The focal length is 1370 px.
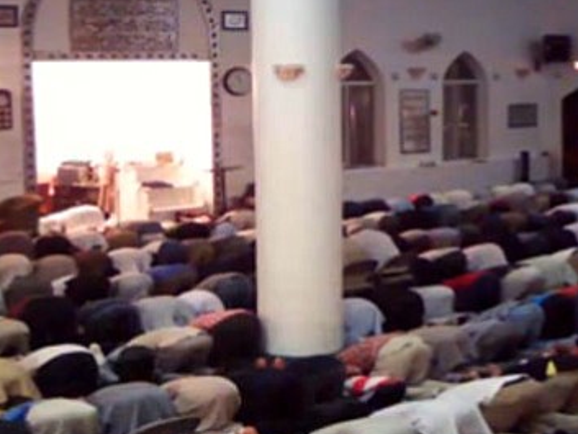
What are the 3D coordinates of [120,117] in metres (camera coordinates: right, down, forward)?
(-2.29, -1.35, 18.54)

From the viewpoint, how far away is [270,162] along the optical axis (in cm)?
967

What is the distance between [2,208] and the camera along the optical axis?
14.5 m

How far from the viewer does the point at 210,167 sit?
1681 cm

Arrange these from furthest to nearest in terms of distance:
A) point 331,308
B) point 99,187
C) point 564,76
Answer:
point 564,76 → point 99,187 → point 331,308

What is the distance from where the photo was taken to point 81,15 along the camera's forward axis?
15312mm

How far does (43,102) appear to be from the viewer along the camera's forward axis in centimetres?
1811

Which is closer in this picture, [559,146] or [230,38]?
[230,38]

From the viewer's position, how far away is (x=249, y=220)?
47.3 ft

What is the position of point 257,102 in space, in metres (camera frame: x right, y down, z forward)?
(-0.22, -0.81, 9.73)

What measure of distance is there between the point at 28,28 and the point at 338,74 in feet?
20.2

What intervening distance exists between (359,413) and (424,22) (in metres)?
12.1

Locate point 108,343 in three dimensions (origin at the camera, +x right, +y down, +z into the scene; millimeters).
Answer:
(-1280, 897, 9714)

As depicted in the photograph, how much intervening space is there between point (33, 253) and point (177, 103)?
5618 millimetres

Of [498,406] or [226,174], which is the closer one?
[498,406]

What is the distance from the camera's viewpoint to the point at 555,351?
951cm

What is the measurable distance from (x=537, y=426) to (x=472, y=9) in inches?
505

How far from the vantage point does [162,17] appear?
1607 centimetres

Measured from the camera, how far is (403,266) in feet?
38.6

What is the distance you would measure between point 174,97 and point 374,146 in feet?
9.42

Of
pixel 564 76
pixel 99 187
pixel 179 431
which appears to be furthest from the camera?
pixel 564 76

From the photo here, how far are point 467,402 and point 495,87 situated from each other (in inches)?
524

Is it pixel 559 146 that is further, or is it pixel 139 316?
pixel 559 146
